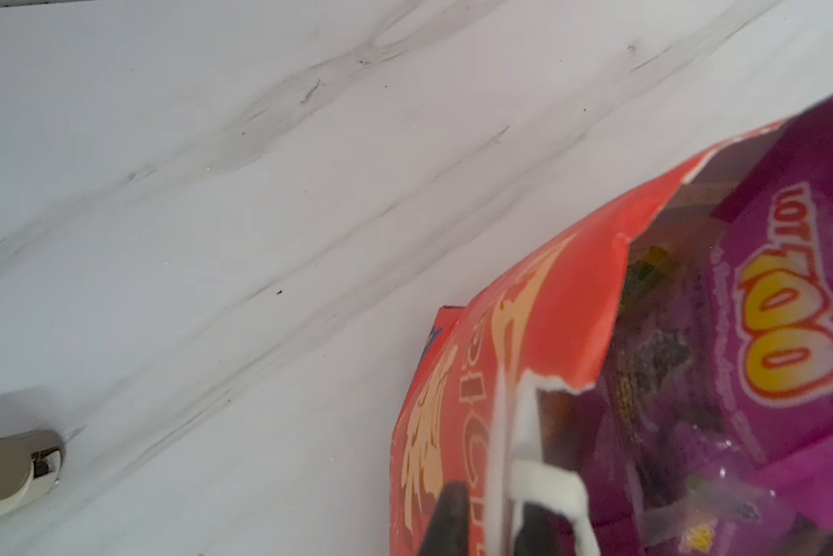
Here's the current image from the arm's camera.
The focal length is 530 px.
### I need to know whether the small beige stapler @ (8, 470) is less than 20 centimetres from the hand's fingertips. Yes or no?
No.

